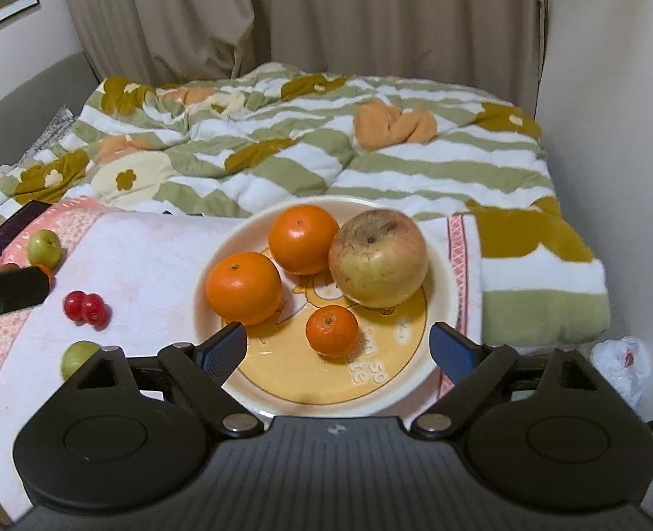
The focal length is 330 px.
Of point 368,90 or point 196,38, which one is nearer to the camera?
point 368,90

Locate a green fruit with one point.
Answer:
[44,246]

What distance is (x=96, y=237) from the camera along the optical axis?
0.355m

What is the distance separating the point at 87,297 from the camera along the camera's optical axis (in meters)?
0.258

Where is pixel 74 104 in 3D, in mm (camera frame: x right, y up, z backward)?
(-1283, 782, -1152)

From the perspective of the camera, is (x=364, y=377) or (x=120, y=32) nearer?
(x=364, y=377)

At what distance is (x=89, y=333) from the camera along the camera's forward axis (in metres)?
0.262

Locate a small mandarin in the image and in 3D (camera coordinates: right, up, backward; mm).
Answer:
(331, 330), at (3, -42, -211)

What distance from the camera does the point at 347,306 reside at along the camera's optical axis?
255 mm

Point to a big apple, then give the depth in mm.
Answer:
(378, 259), 208 mm

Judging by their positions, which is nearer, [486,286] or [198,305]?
[198,305]

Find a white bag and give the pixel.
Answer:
[621, 366]

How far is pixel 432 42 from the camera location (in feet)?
3.309

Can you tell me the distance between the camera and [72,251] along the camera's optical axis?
0.344 m

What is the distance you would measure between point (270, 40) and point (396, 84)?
577 mm

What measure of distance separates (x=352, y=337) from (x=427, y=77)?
1270mm

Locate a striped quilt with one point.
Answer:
[314,153]

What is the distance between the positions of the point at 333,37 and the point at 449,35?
460 mm

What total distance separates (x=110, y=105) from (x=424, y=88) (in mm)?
1148

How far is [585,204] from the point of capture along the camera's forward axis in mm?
656

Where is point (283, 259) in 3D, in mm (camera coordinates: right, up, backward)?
(-33, 5, -255)

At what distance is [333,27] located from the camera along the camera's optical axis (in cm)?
105.5
